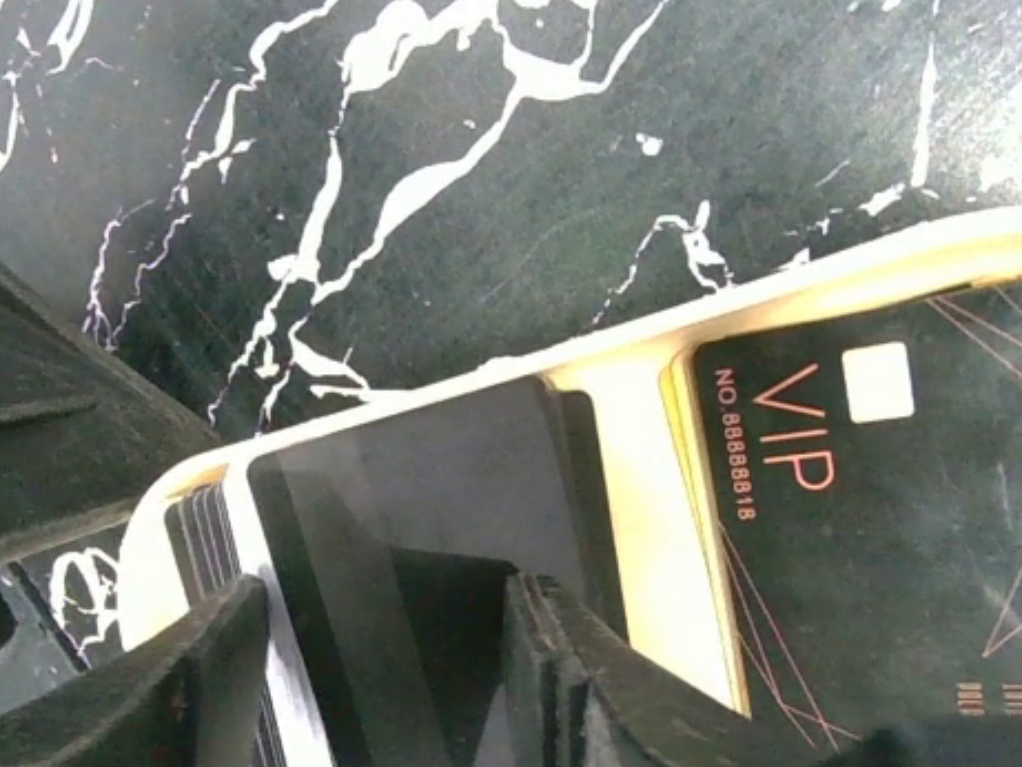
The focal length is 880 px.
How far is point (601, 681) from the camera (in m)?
0.094
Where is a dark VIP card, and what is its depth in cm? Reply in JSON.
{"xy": [912, 453], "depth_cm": 12.8}
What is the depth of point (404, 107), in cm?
16.8
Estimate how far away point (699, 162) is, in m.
0.145
